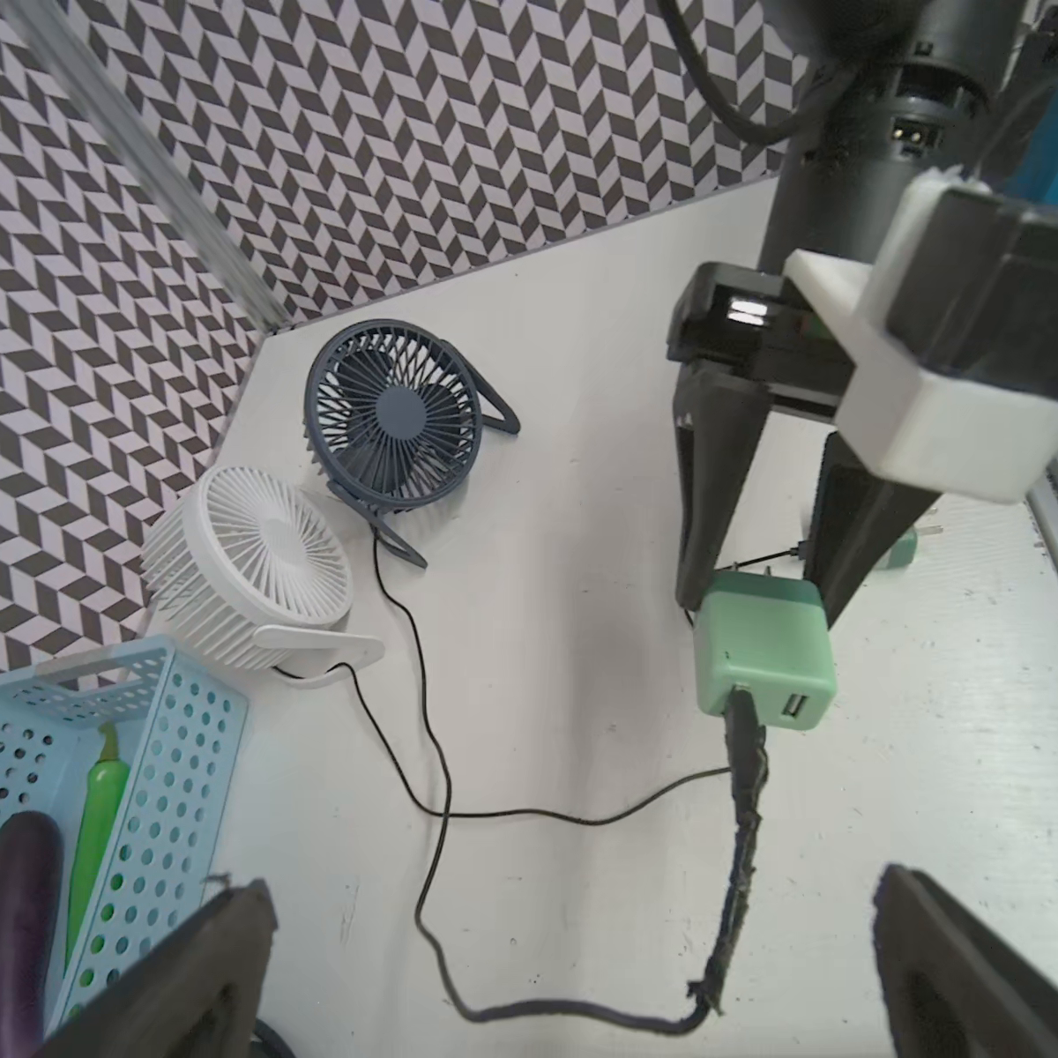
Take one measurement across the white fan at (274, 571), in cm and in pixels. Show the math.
Actual span ≈ 12.7 cm
Endpoints: (163, 618), (340, 544)
Span in the image = √((340 - 163)² + (618 - 544)²) = 192 px
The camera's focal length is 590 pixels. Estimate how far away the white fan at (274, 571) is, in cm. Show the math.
Depth = focal length × actual span / span in the image = 590 × 12.7 / 192 = 39.0 cm
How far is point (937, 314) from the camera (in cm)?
10.7
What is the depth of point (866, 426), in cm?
12.3
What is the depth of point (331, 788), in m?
0.394
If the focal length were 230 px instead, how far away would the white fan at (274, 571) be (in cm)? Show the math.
Depth = focal length × actual span / span in the image = 230 × 12.7 / 192 = 15.2 cm
